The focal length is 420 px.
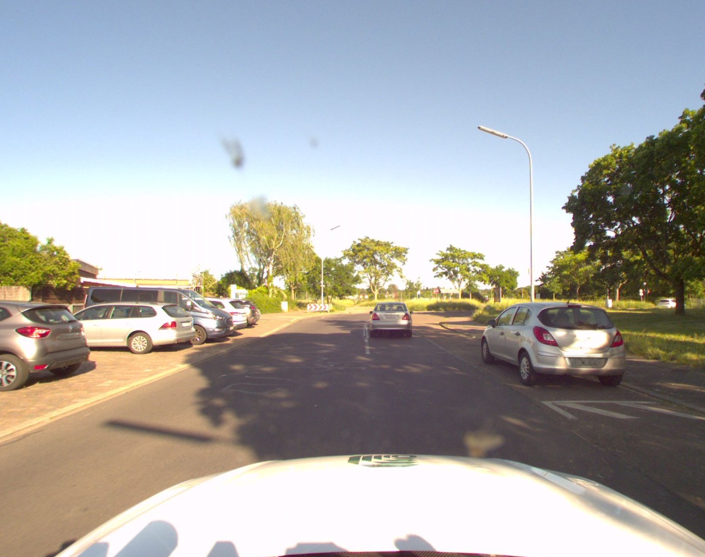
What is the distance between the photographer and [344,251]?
75.2 m

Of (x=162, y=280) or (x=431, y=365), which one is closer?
(x=431, y=365)

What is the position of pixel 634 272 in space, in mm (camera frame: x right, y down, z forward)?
(20162, -434, 28919)

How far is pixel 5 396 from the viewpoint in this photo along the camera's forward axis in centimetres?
714

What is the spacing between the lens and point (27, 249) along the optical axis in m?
16.0

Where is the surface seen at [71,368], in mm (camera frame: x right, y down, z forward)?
(-5867, 1887, 9105)

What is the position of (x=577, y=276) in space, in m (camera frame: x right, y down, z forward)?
(40.52, -0.36, 73.20)

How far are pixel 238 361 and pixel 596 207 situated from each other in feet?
107

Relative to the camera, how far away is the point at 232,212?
46.4 metres

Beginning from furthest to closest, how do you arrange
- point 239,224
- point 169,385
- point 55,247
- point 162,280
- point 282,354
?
point 239,224 → point 162,280 → point 55,247 → point 282,354 → point 169,385

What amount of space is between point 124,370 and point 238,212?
37872mm

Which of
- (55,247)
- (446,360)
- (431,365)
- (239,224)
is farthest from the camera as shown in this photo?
(239,224)

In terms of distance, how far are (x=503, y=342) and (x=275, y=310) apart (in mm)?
34826

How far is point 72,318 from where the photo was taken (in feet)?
28.9

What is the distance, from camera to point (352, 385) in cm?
744

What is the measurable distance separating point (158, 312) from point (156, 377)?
13.7 ft

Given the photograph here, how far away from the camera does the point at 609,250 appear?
3499 cm

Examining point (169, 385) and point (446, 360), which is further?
point (446, 360)

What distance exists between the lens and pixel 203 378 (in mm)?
8336

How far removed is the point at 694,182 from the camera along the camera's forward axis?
27.0 metres

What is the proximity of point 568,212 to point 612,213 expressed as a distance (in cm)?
726

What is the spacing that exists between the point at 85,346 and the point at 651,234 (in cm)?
3439

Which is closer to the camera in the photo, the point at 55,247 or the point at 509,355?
the point at 509,355
